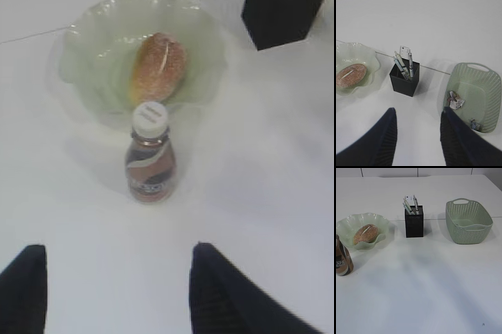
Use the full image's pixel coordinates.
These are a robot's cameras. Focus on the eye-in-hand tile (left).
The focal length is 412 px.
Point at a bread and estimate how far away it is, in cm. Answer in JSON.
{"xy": [157, 64], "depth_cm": 52.4}
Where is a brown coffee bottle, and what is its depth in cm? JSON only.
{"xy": [152, 154], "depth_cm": 40.5}
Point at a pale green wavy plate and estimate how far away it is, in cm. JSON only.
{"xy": [93, 40], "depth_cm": 59.6}
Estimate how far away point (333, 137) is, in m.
0.524
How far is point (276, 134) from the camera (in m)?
0.535
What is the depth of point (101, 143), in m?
0.554
